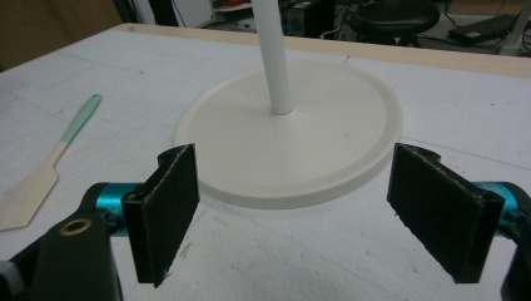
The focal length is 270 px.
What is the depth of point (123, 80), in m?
0.396
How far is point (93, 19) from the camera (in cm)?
177.6
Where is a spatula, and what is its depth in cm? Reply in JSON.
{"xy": [23, 200], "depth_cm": 23.3}
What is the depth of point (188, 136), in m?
0.245
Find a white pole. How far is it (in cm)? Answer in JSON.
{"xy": [282, 103], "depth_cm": 24.3}
